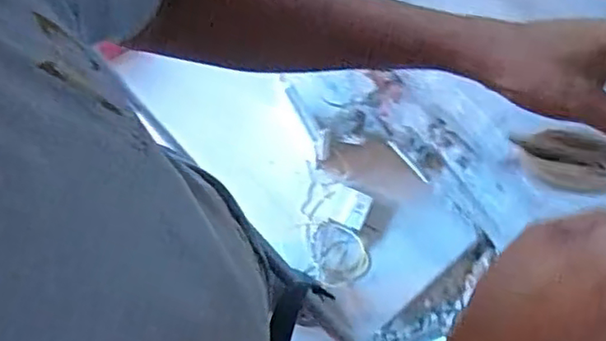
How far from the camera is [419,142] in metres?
1.311

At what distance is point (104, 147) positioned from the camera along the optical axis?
0.298m

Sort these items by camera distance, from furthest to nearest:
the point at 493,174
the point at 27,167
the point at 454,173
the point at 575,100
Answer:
1. the point at 454,173
2. the point at 493,174
3. the point at 575,100
4. the point at 27,167

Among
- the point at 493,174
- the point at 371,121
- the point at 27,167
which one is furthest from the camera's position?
the point at 371,121

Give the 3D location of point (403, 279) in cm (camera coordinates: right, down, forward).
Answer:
(23.2, 25.3, 145.6)

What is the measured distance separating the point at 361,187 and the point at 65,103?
1216 millimetres

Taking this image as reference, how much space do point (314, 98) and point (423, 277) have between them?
0.490 m

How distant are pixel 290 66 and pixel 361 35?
0.203 feet

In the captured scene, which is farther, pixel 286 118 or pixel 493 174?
pixel 286 118

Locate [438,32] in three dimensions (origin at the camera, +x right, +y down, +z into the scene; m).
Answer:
(0.095, -0.097, 0.442)

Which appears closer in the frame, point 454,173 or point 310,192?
point 454,173

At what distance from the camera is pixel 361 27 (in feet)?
1.513

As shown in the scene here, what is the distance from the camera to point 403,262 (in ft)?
4.801

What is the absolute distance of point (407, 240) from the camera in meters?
1.468

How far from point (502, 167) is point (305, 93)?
1.554ft

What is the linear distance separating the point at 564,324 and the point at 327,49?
0.268 m

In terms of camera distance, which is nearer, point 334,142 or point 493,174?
point 493,174

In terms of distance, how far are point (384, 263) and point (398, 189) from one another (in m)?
0.178

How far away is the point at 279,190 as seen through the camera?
4.857ft

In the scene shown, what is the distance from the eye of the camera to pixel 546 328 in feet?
0.960

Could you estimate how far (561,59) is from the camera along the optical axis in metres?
0.406

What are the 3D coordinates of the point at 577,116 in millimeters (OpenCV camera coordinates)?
(183, -36, 419)

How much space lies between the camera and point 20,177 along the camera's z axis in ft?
0.825
